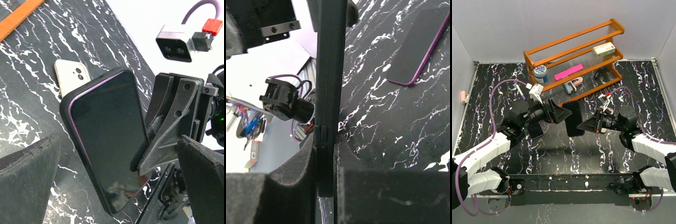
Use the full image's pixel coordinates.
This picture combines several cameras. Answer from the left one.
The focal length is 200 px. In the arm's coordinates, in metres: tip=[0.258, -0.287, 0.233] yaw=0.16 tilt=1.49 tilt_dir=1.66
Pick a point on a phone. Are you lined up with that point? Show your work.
Phone: at (107, 135)
Where the gripper would land if it went straight down: (95, 149)
Gap right in the image: about 0.007 m
Gap up in the image: about 0.013 m
Image right, in the arm's axes = (cos(yaw), sin(yaw)) = (cos(0.16), sin(0.16)) = (0.987, 0.159)
Image up, in the arm's axes = (-sin(yaw), cos(yaw)) = (-0.159, 0.987)
Move = gap right * image right + gap up * image up = 0.007 * (0.987, 0.159) + 0.013 * (-0.159, 0.987) = (0.005, 0.014) m
New position = tip + move = (0.258, -0.287) + (0.005, 0.014) = (0.263, -0.273) m
Distance to move = sqrt(0.005^2 + 0.014^2) = 0.015 m
Lined up (within 0.02 m)? 0.015 < 0.02, so yes
